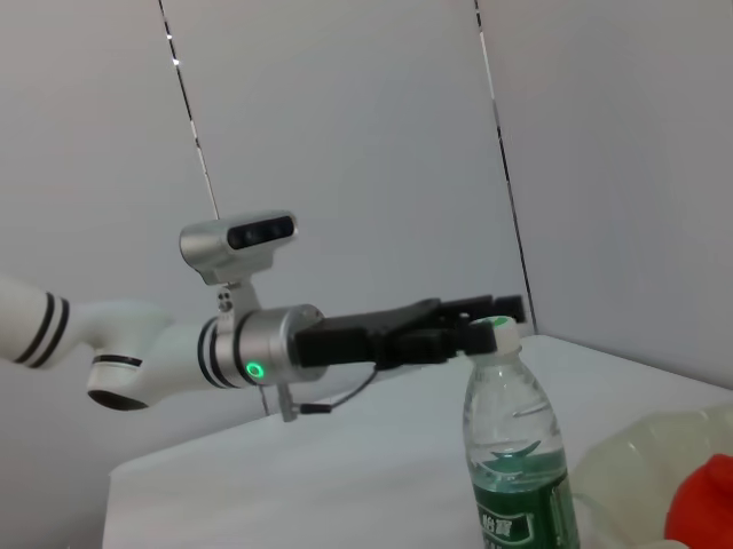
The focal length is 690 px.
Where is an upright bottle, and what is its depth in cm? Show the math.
Position in the image: (515, 447)
Endpoints: (466, 444), (559, 429)
Span in pixels = sqrt((559 - 466)**2 + (444 - 429)**2) = 94 px
Actual span ~ 5.7 cm
Depth = focal length * actual span / span in pixels = 690 * 5.7 / 94 = 41.8 cm
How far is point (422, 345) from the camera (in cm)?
45.0
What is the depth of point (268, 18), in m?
0.867
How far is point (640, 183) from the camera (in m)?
0.750
